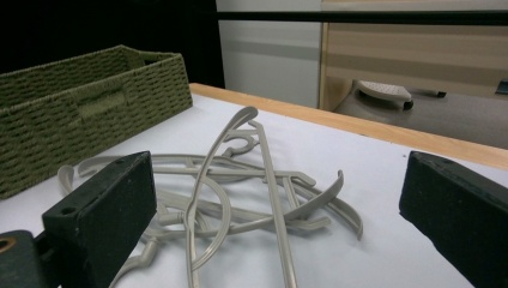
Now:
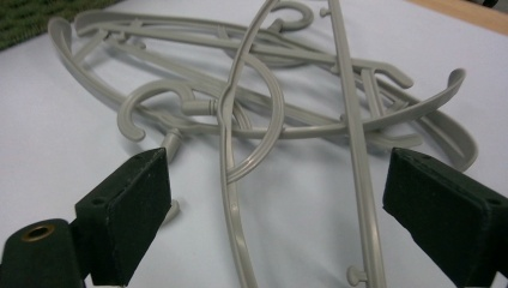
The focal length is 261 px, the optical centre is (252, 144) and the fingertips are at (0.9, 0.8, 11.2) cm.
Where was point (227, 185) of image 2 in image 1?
[191, 272]
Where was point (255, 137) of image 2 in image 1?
[213, 235]
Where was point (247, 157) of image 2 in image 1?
[205, 250]
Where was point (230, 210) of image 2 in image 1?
out of view
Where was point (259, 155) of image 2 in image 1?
[214, 246]
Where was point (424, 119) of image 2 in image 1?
[331, 204]
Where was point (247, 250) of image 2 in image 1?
out of view
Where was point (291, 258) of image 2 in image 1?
out of view
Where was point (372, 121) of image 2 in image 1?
[290, 212]
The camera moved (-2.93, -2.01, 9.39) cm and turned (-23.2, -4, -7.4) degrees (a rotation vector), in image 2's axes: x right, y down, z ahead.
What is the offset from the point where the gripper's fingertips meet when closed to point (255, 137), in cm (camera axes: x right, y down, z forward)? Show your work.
In image 1: (213, 235)
Lens distortion: small
With the camera's turn undone = (213, 235) rotated by (23.2, 4, 7.4) degrees = (229, 122)
Parallax in x = 229 - 255 = -26 px
Pixels from centre = 229 - 252 = -23 px
Depth = (focal length * move right - pixels from centre * move ahead) / parallax = (261 * (-2.93) - (-23) * 9.39) / (-26) = (-764.73 - (-215.97)) / (-26) = -548.76 / (-26) = 21.1 cm
Right of the camera = (x - centre x) * depth / focal length = (255 - 252) * 21.1 / 261 = 0.2 cm
Down from the camera = (y - centre y) * depth / focal length = (137 - 144) * 21.1 / 261 = -0.6 cm
Offset = (right, down, depth) - fingertips = (0.2, -0.6, 21.1) - (0.9, 0.8, 11.2) = (-0.7, -1.4, 9.9) cm
Is that point where the fingertips would close? no
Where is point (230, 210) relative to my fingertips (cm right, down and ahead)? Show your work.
In image 1: out of view, so can't triangulate
Depth ~ 18.6 cm
Right of the camera = (x - centre x) * depth / focal length = (230 - 252) * 18.6 / 261 = -1.6 cm
Down from the camera = (y - centre y) * depth / focal length = (210 - 144) * 18.6 / 261 = 4.7 cm
Offset = (right, down, depth) - fingertips = (-1.6, 4.7, 18.6) - (0.9, 0.8, 11.2) = (-2.5, 3.9, 7.4) cm
Is that point where the fingertips would close? no
